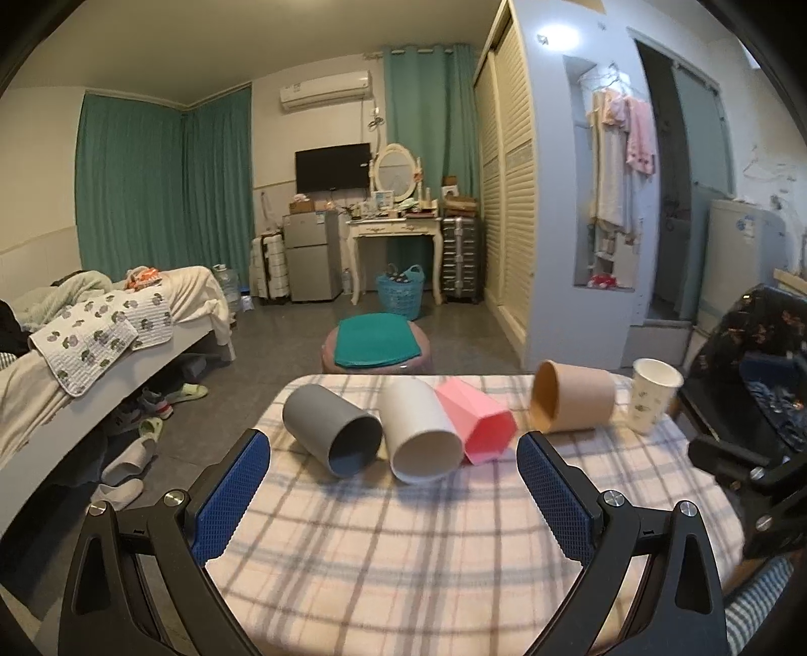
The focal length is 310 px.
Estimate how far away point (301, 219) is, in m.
2.431
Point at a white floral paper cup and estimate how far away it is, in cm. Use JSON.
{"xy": [650, 394], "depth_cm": 27.4}
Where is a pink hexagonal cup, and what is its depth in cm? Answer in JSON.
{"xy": [477, 421], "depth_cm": 28.2}
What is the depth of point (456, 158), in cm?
237.2
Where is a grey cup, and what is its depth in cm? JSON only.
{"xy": [331, 428], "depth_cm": 27.6}
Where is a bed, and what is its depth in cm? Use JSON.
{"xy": [186, 343], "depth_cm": 128.3}
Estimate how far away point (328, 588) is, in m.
0.183
